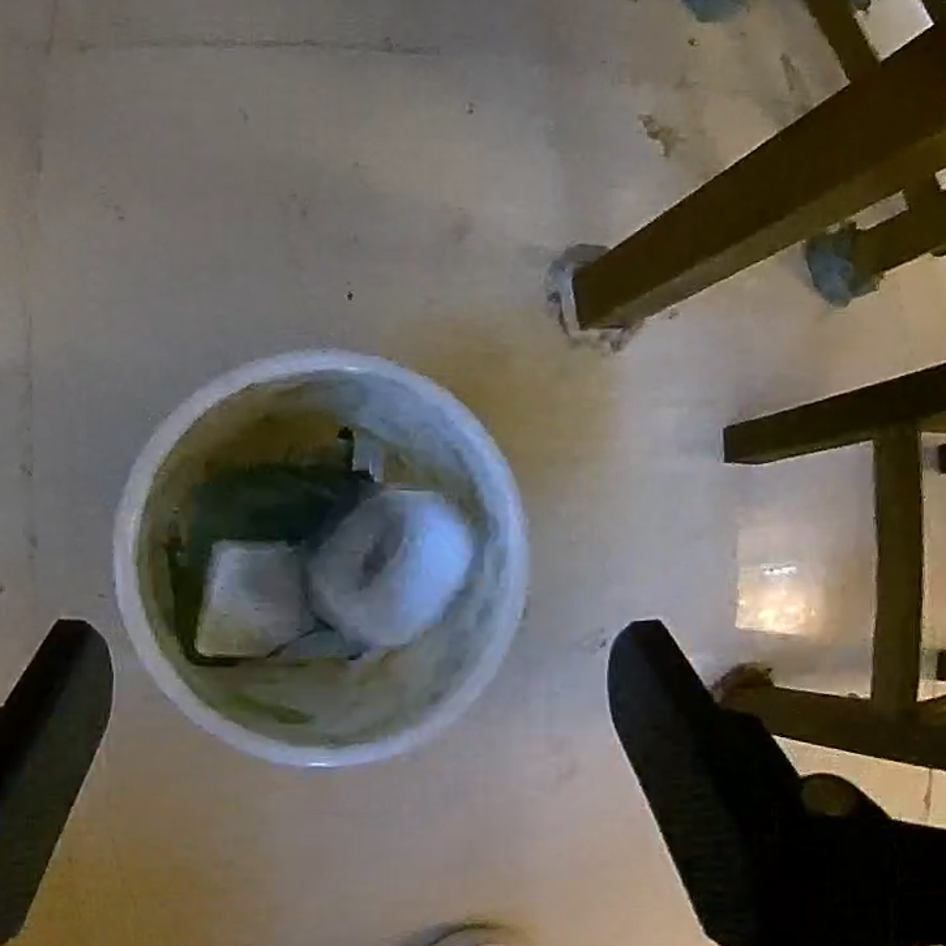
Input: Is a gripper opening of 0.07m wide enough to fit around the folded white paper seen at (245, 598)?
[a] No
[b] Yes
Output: [b] Yes
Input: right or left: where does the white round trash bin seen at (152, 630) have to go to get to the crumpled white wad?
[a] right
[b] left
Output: [a] right
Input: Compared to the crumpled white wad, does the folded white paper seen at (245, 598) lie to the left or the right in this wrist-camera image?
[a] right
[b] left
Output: [b] left
